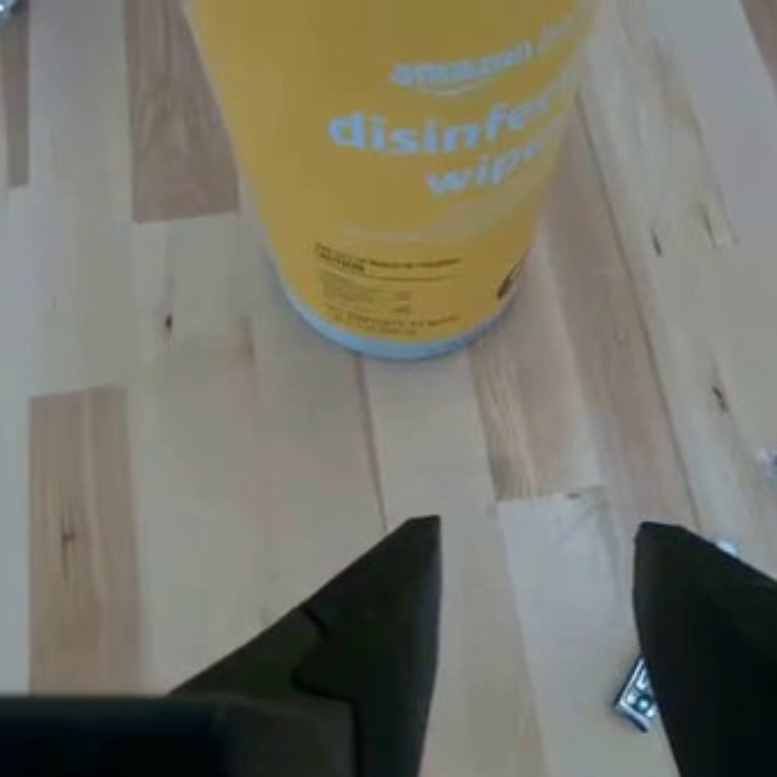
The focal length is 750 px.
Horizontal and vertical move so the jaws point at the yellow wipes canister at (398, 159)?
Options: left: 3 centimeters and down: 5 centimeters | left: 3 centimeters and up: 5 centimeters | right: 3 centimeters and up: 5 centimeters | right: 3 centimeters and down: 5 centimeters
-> left: 3 centimeters and up: 5 centimeters
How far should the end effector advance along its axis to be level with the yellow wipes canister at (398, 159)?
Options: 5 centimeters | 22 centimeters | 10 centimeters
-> 10 centimeters
